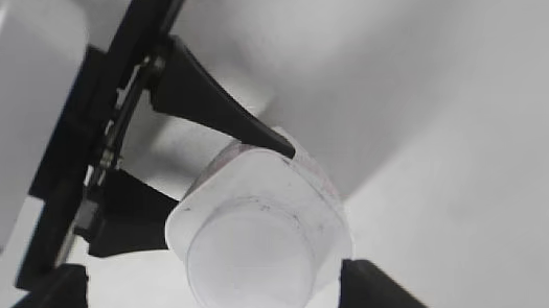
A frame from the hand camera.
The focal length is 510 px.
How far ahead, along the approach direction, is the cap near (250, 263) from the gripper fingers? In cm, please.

3.5 centimetres

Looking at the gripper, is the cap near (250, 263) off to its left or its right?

right

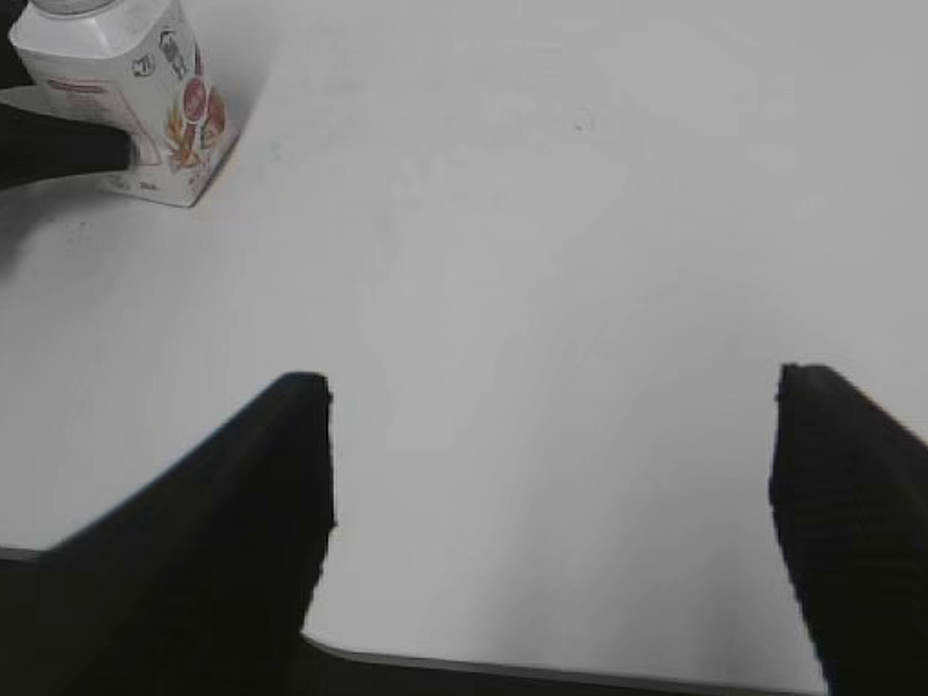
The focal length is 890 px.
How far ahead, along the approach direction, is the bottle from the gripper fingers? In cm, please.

28.8 centimetres

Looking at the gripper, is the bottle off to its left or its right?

left

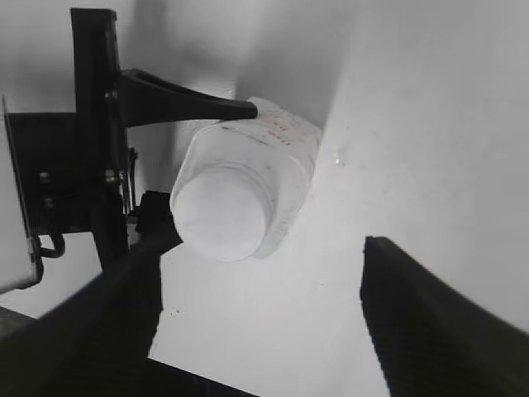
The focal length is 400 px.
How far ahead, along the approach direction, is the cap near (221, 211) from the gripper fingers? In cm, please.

4.3 centimetres

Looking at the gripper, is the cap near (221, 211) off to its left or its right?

left

